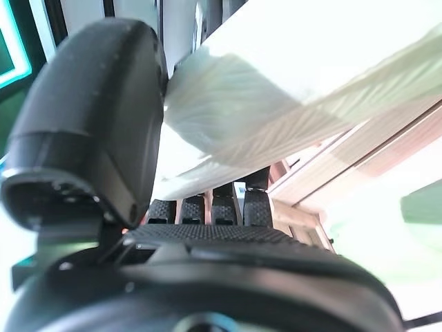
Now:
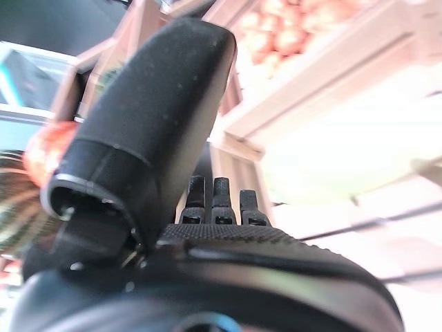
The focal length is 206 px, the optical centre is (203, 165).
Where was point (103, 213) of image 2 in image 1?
on the gripper
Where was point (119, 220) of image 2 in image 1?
on the gripper
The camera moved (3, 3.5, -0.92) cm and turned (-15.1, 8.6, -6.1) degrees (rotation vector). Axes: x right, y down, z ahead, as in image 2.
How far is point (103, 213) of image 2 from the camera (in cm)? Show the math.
Same point in image 1: it moves with the camera, so can't triangulate
Estimated depth ≈ 5.5 cm
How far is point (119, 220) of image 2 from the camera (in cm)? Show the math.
Same point in image 1: it moves with the camera, so can't triangulate
Estimated depth ≈ 5.5 cm
